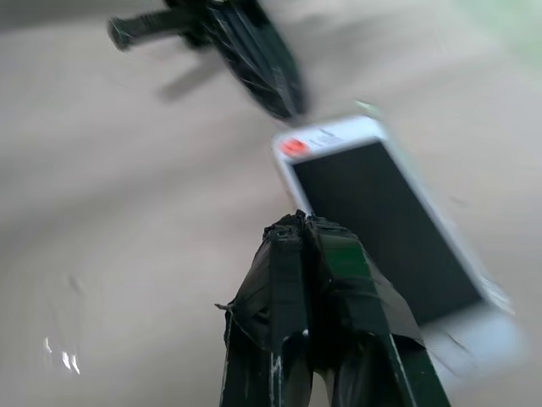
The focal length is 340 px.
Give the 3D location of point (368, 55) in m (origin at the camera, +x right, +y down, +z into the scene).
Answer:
(0.060, -0.086, 0.194)

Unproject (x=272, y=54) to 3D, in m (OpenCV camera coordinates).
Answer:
(0.003, -0.076, 0.170)

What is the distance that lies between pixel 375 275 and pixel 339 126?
11.7 centimetres

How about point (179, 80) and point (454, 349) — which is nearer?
point (454, 349)

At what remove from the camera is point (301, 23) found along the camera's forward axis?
205 millimetres

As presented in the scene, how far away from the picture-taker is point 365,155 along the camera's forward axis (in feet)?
0.533

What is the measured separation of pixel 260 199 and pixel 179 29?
10.2 centimetres

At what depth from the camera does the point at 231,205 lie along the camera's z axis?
15.2 cm

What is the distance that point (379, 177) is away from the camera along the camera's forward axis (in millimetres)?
157

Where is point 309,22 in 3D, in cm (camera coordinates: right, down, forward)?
(2.7, -11.2, 20.6)

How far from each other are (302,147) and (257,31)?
0.214ft

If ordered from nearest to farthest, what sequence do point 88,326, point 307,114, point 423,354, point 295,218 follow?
point 423,354, point 295,218, point 88,326, point 307,114

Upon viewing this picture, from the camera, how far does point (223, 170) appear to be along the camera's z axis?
160 millimetres

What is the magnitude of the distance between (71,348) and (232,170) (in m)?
0.098

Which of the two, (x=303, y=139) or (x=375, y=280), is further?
(x=303, y=139)

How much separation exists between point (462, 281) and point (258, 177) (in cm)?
9.6

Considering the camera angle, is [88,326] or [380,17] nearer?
[88,326]

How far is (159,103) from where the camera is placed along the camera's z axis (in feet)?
0.603

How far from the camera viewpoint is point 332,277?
6.5 cm

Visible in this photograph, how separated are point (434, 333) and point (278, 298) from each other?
0.303ft

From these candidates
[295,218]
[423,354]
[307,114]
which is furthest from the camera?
[307,114]

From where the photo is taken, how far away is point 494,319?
126 mm

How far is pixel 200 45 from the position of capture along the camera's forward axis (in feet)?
0.669
